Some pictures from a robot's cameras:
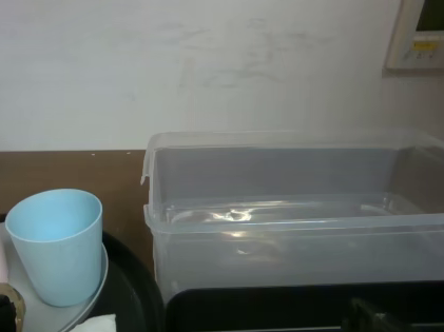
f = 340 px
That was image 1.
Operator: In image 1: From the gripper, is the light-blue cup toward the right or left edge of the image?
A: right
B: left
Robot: B
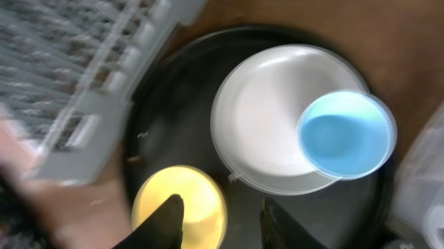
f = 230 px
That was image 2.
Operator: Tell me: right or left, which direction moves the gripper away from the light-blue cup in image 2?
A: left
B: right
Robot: A
